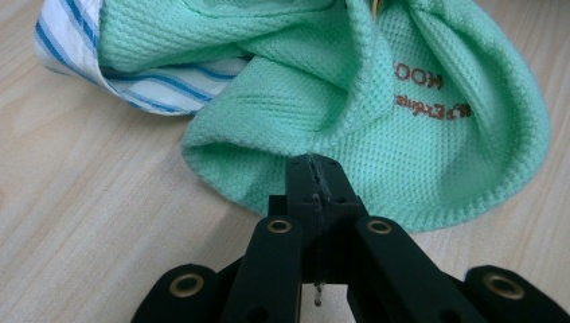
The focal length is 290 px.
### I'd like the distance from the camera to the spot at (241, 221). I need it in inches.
I'd say 4.1 inches.

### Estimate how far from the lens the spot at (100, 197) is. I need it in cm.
That's 10.6 centimetres.

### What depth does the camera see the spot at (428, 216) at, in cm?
It's 9.4 centimetres away.

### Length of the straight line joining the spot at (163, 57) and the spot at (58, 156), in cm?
Approximately 5.5 centimetres.

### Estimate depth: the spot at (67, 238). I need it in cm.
Close to 10.1 centimetres.

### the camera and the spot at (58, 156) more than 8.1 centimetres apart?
yes

